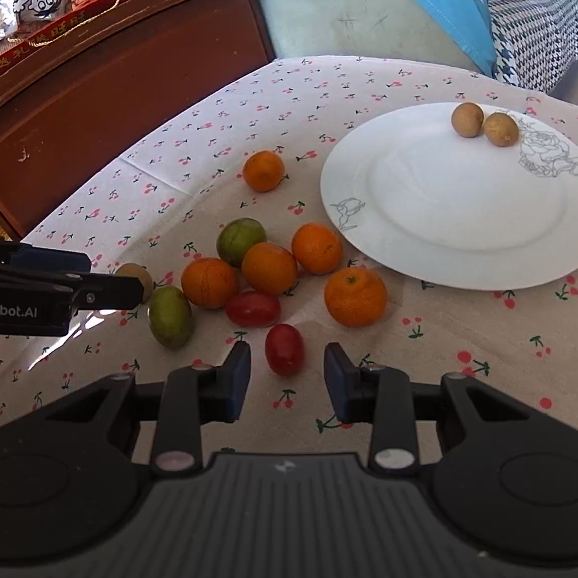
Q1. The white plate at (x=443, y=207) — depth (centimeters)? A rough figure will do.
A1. It's about 22 centimeters away.

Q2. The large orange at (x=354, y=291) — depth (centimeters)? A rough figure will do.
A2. It's about 17 centimeters away.

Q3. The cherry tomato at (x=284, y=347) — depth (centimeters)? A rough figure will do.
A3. It's about 17 centimeters away.

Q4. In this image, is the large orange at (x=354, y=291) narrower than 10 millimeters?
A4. Nope

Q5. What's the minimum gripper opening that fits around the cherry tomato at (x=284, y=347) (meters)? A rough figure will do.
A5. About 0.02 meters.

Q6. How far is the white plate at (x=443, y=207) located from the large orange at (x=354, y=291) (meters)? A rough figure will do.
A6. It's about 0.10 meters.

